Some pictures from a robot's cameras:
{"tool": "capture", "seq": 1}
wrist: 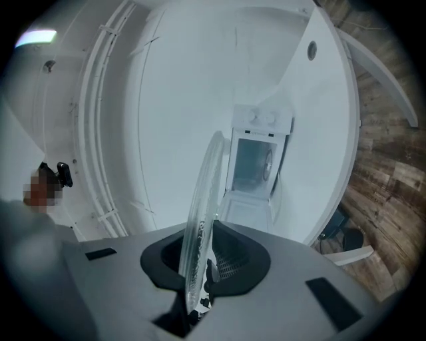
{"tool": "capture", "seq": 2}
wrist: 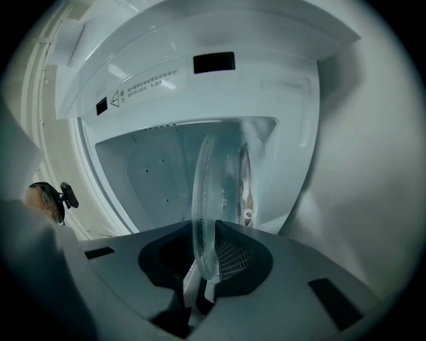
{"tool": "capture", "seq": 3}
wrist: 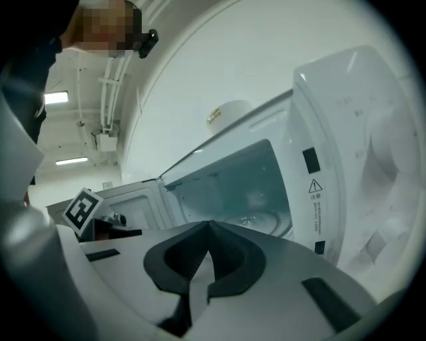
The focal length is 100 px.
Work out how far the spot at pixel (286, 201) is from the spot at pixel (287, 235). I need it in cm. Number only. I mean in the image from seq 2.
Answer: 7.2
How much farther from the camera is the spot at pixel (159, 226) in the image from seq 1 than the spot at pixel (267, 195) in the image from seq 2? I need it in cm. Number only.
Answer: 142.9
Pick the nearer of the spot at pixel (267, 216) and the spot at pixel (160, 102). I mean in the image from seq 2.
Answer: spot at pixel (160, 102)
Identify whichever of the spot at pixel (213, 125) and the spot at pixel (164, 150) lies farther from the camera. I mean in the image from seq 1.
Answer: spot at pixel (164, 150)
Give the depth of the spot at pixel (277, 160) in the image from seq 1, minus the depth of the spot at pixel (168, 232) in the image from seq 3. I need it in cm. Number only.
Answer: 35.0
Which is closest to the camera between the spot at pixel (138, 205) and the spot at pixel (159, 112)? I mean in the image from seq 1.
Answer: spot at pixel (159, 112)
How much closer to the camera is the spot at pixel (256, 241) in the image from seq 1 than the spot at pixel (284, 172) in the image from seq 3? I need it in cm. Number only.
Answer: 2.9
